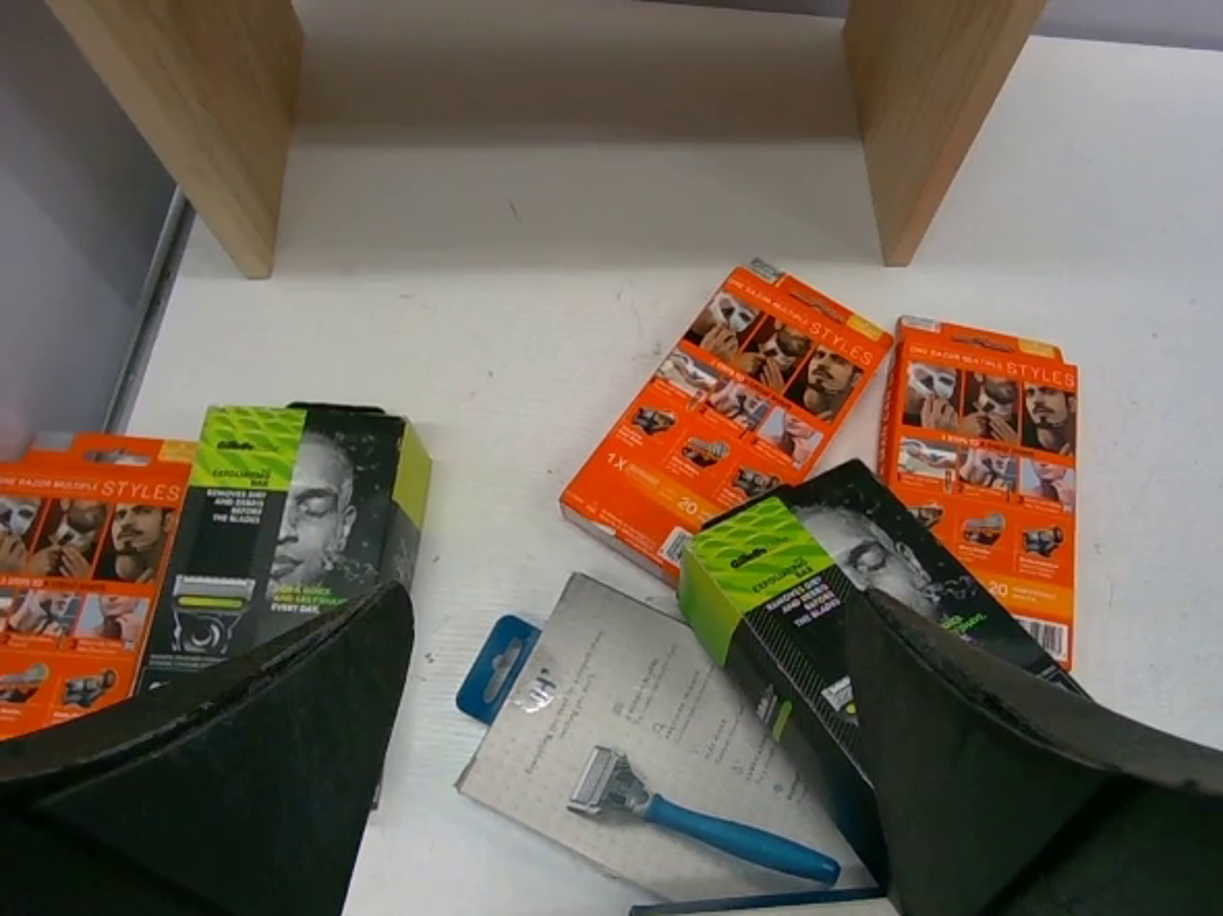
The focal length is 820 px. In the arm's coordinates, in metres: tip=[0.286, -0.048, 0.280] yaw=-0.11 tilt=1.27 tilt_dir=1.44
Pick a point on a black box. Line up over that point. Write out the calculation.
Black box: at (772, 570)
Where the gripper would land: (627, 740)
Error right in the picture ~ 0.058 m
Error up in the picture ~ 0.064 m
Picture right, in the arm's axes = (cos(yaw), sin(yaw)) = (cos(-0.11), sin(-0.11)) = (0.994, -0.110)
Picture up, in the arm's axes = (-sin(yaw), cos(yaw)) = (0.110, 0.994)
Move = error right * picture right + error up * picture up = 0.058 * (0.994, -0.110) + 0.064 * (0.110, 0.994) = (0.065, 0.057) m
New position = tip + move = (0.286, -0.048) + (0.065, 0.057) = (0.351, 0.009) m
Length of the move = sqrt(0.065**2 + 0.057**2) = 0.086 m
Lined up already (within 0.02 m)? 0.086 >= 0.02, so no
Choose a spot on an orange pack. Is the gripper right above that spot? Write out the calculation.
Orange pack: at (734, 415)
Where the gripper would land: (627, 740)
Error right in the picture ~ 0.052 m
Error up in the picture ~ 0.168 m
Picture right, in the arm's axes = (cos(yaw), sin(yaw)) = (cos(-0.11), sin(-0.11)) = (0.994, -0.110)
Picture up, in the arm's axes = (-sin(yaw), cos(yaw)) = (0.110, 0.994)
Move = error right * picture right + error up * picture up = 0.052 * (0.994, -0.110) + 0.168 * (0.110, 0.994) = (0.070, 0.161) m
New position = tip + move = (0.286, -0.048) + (0.070, 0.161) = (0.356, 0.113) m
Length of the move = sqrt(0.070**2 + 0.161**2) = 0.176 m
Lined up (within 0.02 m)? 0.176 >= 0.02, so no
